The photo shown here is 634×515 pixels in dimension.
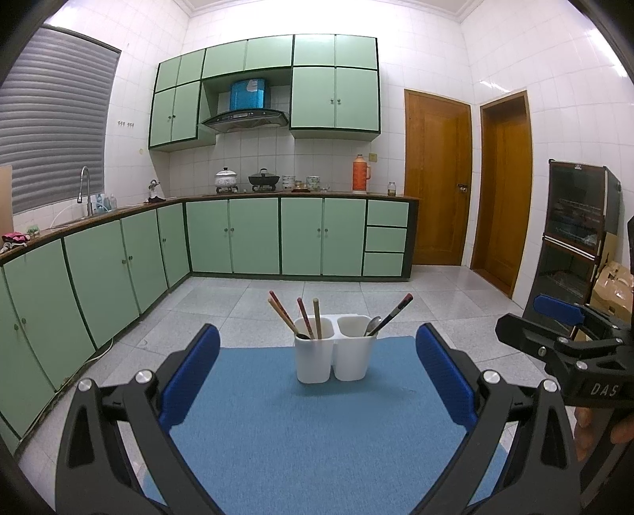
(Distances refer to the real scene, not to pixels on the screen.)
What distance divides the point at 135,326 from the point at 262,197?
1480 mm

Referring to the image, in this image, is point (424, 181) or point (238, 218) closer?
point (238, 218)

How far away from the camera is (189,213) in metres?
2.07

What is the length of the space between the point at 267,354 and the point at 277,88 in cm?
269.0

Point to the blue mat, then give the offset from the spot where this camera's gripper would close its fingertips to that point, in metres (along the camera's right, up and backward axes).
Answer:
(277,435), offset (-0.068, -0.256, -0.191)

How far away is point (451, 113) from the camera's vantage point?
2194 millimetres

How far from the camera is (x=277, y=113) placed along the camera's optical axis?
6.098 ft

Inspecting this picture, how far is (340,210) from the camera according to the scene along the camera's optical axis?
2.04 m

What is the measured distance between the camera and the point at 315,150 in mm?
2403

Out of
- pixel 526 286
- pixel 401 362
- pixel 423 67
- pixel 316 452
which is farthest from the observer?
pixel 423 67

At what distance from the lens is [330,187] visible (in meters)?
2.52

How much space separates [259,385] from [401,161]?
102.48 inches

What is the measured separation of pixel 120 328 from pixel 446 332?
2.20 m

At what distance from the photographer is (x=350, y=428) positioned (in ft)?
1.12

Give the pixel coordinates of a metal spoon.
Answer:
[372,325]

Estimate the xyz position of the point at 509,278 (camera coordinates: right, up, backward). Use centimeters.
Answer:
(201.9, -19.1, -198.5)

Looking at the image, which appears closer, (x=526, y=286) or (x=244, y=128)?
(x=526, y=286)

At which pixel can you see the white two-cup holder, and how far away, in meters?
(335,358), 0.439 meters

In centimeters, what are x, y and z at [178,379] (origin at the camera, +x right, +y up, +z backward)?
(-5.5, -4.7, -7.6)

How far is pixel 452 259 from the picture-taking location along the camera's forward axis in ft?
9.05
